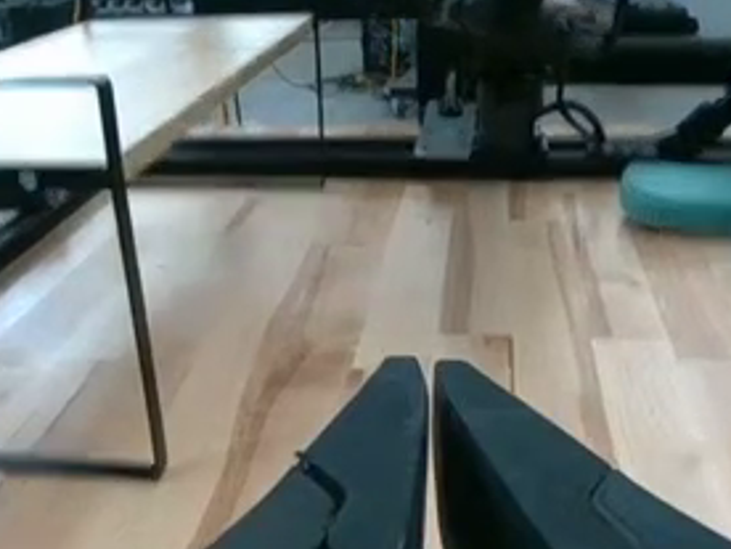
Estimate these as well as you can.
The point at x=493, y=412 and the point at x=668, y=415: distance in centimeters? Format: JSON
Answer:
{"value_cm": 30.2}
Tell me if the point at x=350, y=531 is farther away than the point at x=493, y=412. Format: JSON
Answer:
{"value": false}
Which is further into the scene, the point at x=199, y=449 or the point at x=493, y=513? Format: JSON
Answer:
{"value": "point at x=199, y=449"}
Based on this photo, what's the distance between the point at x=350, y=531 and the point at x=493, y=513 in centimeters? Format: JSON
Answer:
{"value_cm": 1.7}
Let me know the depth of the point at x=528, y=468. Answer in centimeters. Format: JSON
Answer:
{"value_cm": 7.6}
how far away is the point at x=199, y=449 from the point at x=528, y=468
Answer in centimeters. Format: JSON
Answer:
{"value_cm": 30.5}
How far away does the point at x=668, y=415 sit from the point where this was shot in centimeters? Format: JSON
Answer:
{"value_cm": 36.5}
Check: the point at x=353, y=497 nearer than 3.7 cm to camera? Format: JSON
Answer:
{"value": false}
